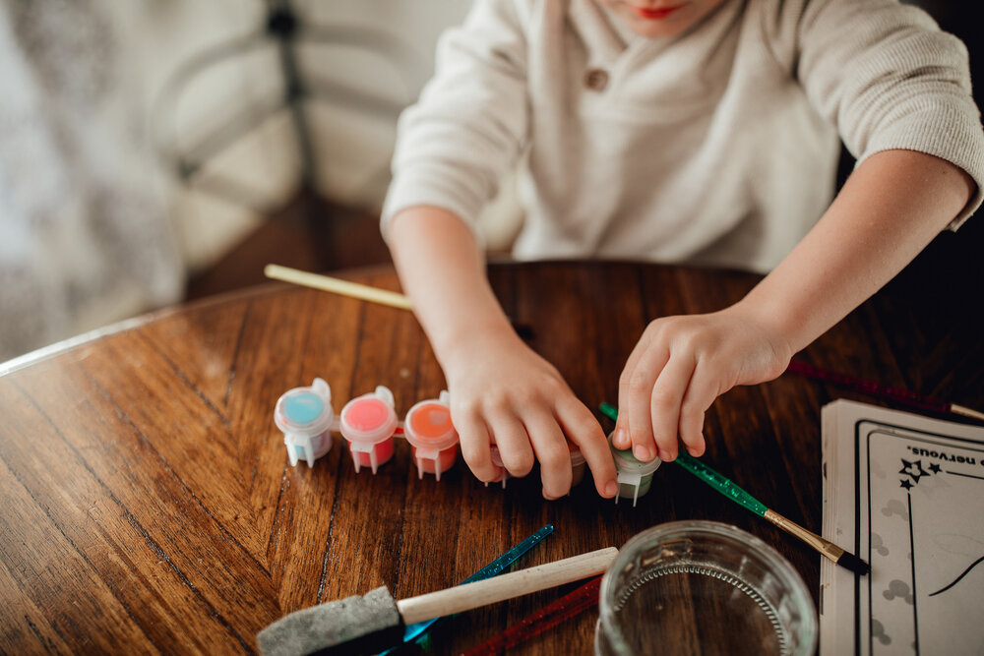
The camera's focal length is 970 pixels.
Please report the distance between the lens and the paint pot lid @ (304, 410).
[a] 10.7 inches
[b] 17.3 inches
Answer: [b]
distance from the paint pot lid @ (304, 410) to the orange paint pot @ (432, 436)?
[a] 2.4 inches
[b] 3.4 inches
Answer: [a]
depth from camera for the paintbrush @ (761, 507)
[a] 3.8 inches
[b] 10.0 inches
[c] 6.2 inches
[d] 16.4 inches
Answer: [d]
